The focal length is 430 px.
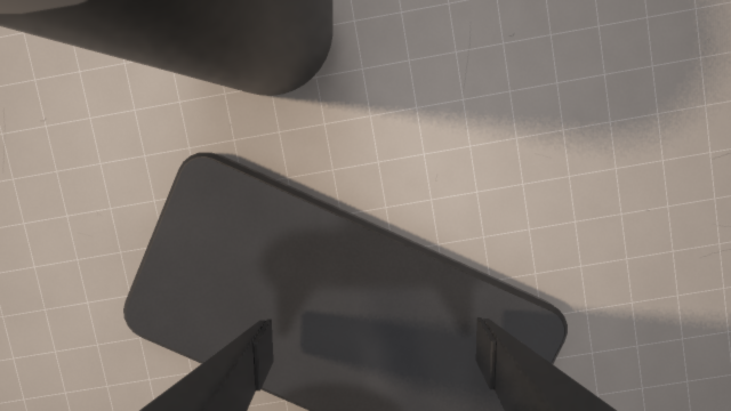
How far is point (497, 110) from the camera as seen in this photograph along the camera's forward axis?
0.152m

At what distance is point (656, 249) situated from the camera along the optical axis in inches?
6.11

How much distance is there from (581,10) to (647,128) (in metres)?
0.048

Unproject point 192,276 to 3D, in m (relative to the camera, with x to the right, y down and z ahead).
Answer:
(-0.061, 0.025, 0.151)

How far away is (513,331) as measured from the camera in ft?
0.494

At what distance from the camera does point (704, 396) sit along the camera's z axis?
0.160 metres

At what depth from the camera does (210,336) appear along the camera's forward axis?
0.501 ft

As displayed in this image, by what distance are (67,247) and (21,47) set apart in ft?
0.242

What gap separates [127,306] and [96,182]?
0.155ft

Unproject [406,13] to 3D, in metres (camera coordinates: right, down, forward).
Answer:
(0.014, -0.068, 0.149)

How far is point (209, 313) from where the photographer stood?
0.498ft

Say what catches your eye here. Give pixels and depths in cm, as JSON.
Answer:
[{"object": "phone", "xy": [322, 297], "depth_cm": 15.1}]

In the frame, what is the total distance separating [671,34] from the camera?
0.148 metres

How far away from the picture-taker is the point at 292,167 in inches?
6.10

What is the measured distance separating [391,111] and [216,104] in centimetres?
6.3
